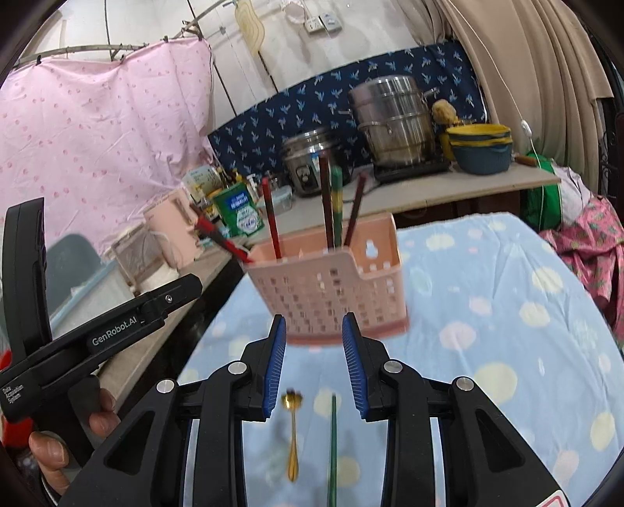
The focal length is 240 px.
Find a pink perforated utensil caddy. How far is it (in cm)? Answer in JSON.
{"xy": [312, 286], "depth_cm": 27.7}
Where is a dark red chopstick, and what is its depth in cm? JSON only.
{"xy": [323, 164], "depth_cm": 18.6}
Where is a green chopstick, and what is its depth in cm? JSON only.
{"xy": [334, 426], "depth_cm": 21.8}
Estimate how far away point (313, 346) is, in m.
0.331
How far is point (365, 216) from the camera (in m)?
0.636
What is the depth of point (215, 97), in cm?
111.5
